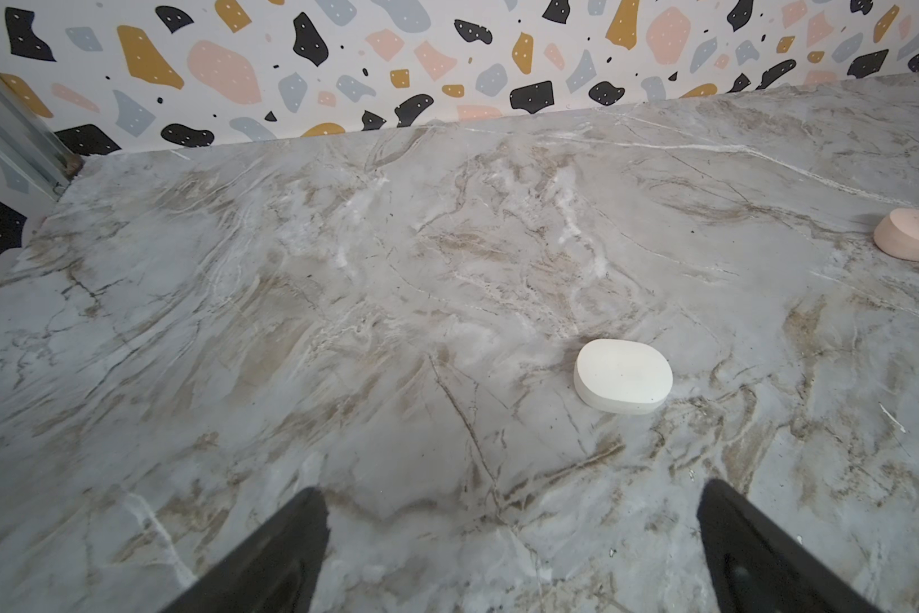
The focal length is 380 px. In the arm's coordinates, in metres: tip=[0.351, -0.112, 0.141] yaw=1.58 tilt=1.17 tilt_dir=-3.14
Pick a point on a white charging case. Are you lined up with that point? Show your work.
White charging case: pixel (624, 375)
Spot straight below the gripper: (504, 578)
Gap right in the image ≈ 0.074 m
Gap up in the image ≈ 0.092 m
Image right, in the arm's axes = (cos(yaw), sin(yaw)) = (cos(1.58), sin(1.58)) = (-0.009, 1.000)
Image up, in the arm's axes = (-sin(yaw), cos(yaw)) = (-1.000, -0.009)
Move = gap right * image right + gap up * image up = 0.074 * (-0.009, 1.000) + 0.092 * (-1.000, -0.009) = (-0.093, 0.073) m
Goal = tip + move = (0.351, -0.112) + (-0.093, 0.073) = (0.258, -0.039) m
Distance to move = sqrt((-0.093)^2 + 0.073^2) = 0.118 m
Lined up (within 0.02 m)? 0.118 >= 0.02, so no
